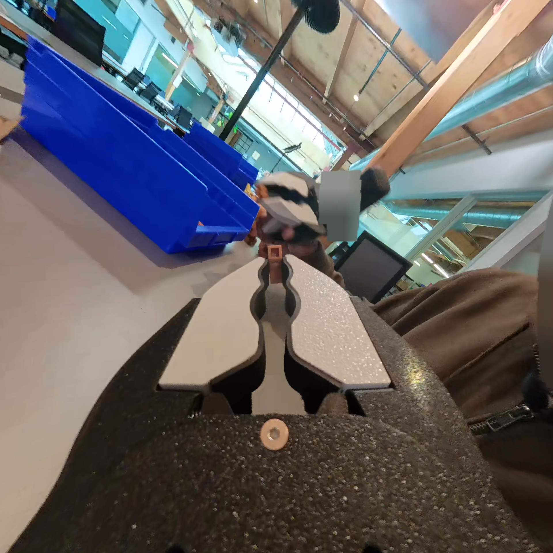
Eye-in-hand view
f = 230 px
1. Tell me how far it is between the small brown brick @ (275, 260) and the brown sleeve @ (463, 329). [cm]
30.5 centimetres
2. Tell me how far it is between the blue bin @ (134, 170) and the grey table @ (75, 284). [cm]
16.5 centimetres
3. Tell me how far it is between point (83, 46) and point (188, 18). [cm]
428.6 centimetres
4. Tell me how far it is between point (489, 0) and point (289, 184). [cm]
257.3 centimetres
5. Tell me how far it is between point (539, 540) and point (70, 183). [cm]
51.6 centimetres
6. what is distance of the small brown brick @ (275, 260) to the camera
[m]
0.133 metres
